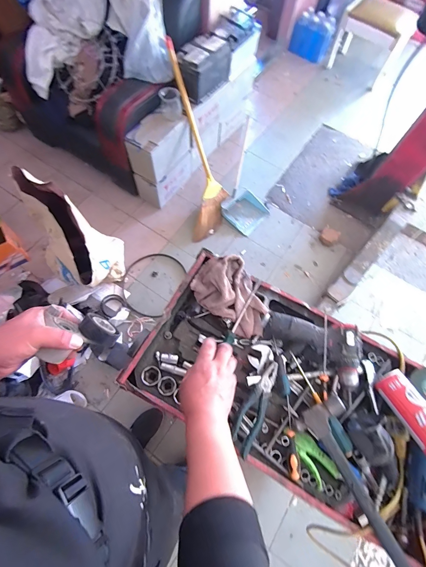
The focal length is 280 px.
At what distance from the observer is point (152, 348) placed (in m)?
0.66

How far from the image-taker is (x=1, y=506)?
0.21 m

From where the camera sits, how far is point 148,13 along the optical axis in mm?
1225

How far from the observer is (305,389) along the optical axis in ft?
2.09

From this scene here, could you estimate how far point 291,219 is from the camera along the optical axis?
1.75 m

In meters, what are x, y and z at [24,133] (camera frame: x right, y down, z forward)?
(-1.232, -0.983, 1.849)

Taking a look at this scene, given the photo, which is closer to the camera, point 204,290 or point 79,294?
point 204,290

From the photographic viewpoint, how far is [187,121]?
4.791 ft

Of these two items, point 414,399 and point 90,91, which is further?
point 90,91

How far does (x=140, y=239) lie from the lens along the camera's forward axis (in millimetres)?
1647

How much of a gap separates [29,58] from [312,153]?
1750 mm

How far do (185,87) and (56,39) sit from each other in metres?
0.66

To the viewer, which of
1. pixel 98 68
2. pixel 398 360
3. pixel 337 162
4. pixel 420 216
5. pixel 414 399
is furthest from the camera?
pixel 337 162

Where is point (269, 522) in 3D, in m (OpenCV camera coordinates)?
(0.240, 1.021, 1.203)

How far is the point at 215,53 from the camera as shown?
1398mm

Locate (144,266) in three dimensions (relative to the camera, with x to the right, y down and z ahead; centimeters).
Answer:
(-38.7, -9.7, 159.3)

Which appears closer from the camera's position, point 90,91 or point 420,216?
point 90,91

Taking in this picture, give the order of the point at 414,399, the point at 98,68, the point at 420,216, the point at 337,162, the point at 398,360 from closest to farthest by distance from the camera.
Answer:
the point at 414,399 < the point at 398,360 < the point at 98,68 < the point at 420,216 < the point at 337,162

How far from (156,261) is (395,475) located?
133.7 centimetres

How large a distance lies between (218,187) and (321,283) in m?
0.82

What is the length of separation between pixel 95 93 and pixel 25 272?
1.01 metres

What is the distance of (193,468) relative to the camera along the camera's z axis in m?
0.38

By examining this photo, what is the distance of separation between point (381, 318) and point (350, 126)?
4.779ft
